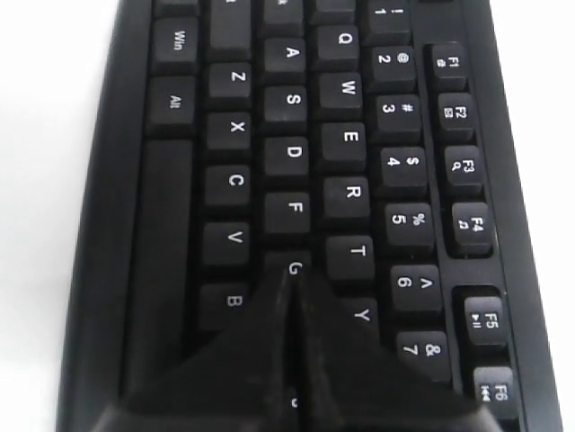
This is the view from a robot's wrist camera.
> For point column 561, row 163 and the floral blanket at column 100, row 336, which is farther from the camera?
Not in this picture.
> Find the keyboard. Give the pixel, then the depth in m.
column 292, row 152, 0.15 m
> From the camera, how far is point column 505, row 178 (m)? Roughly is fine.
0.14 m.
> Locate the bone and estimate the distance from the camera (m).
Can't see any bone.
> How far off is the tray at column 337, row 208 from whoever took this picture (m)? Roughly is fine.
Not in the image.
